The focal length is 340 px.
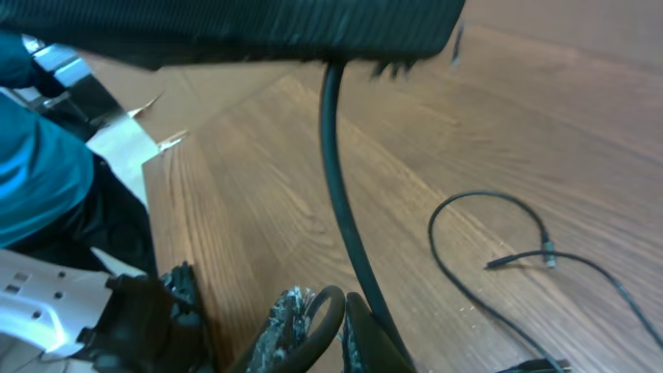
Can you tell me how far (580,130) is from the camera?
1.535 ft

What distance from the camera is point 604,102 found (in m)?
0.485

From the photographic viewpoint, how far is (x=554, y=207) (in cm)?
40.7

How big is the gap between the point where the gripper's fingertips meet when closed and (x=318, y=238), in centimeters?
40.4

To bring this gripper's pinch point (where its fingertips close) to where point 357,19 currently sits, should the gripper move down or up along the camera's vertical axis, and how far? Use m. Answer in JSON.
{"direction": "up", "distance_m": 0.065}

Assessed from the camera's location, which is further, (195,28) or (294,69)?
(294,69)

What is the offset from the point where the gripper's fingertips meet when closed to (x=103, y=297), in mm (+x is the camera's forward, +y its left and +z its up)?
(207, 204, -68)

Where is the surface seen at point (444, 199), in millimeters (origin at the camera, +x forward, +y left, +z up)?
(467, -162, -20)

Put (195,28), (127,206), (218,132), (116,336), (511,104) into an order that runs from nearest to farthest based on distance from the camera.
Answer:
1. (195,28)
2. (116,336)
3. (511,104)
4. (218,132)
5. (127,206)

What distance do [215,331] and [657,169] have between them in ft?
1.924

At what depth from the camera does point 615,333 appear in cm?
31.0

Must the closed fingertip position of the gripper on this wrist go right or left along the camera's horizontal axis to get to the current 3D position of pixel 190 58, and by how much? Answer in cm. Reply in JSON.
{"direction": "left", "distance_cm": 2.9}

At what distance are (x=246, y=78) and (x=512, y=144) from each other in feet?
2.083

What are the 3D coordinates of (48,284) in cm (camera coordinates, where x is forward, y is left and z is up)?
(27.9, 23.5, -8.4)

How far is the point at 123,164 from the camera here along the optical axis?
2.606m

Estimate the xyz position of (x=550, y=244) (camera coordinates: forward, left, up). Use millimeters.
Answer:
(376, -251, -67)

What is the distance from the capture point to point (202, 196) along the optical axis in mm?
659

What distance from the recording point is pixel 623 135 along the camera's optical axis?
1.444ft

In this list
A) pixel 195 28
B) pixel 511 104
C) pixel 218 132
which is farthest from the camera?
pixel 218 132

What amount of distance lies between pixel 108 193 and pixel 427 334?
102.3 cm

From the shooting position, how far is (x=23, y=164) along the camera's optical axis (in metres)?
0.808

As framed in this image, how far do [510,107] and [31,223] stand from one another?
1.119m

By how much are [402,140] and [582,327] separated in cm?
35.1

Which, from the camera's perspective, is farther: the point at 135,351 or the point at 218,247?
the point at 218,247

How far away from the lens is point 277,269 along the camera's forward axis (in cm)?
48.4

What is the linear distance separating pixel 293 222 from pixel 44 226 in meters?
0.776
